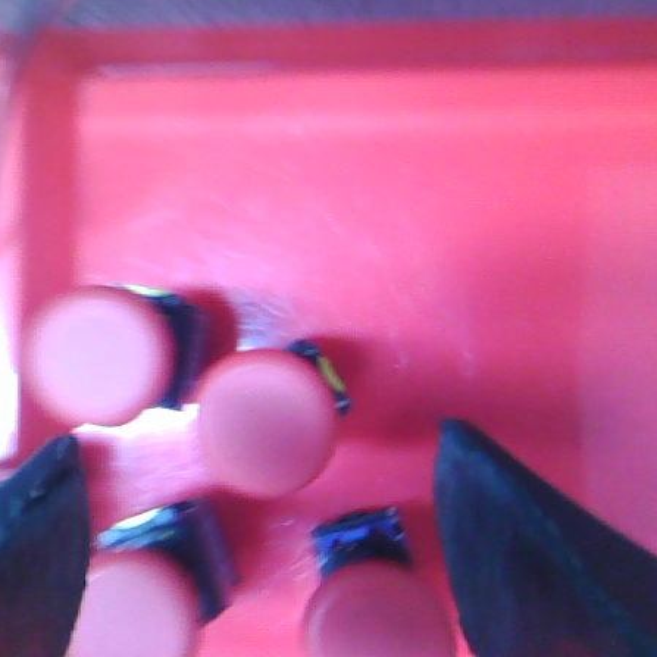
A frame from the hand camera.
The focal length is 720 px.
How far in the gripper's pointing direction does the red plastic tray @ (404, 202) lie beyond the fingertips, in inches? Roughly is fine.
6 inches
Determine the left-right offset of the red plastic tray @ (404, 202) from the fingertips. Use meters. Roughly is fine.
right by 0.05 meters
